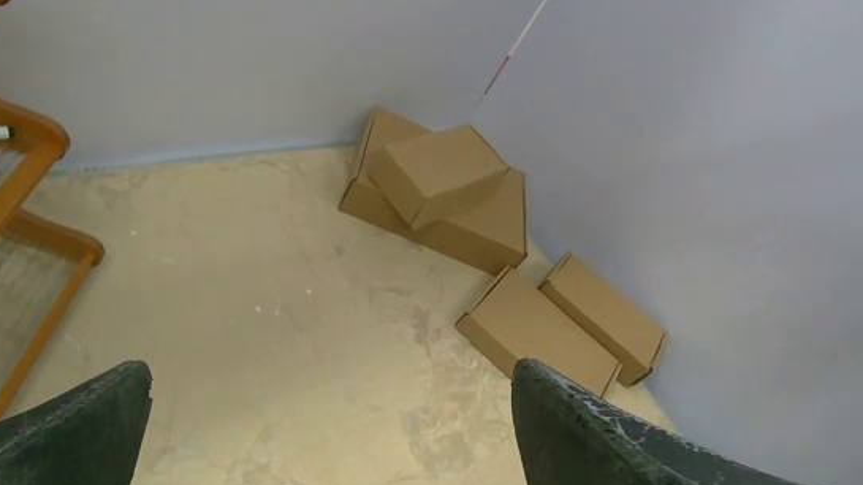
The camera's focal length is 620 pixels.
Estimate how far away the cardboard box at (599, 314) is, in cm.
81.9
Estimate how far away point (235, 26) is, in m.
0.691
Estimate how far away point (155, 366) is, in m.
0.606
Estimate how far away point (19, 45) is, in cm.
58.1
